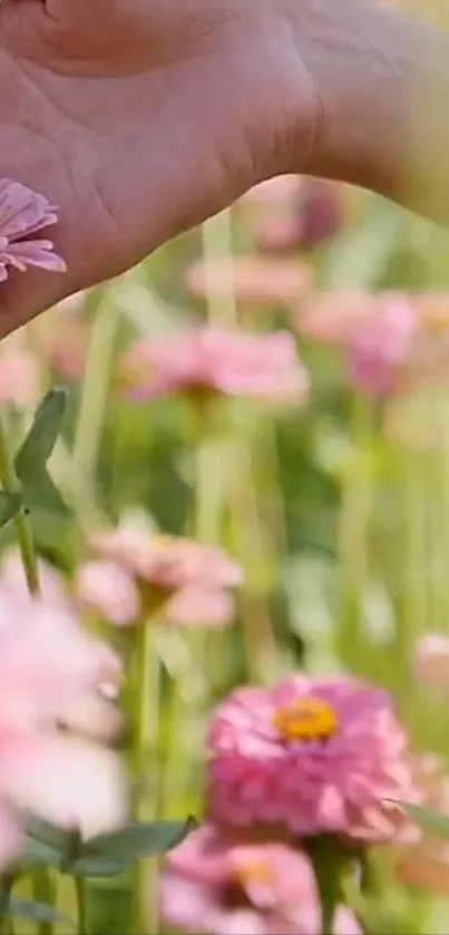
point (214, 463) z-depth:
47 inches.
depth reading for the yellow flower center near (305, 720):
34 inches.
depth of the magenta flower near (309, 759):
33 inches.
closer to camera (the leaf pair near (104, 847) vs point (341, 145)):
The leaf pair near (104, 847).
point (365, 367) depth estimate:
45 inches.
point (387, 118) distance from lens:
36 inches.
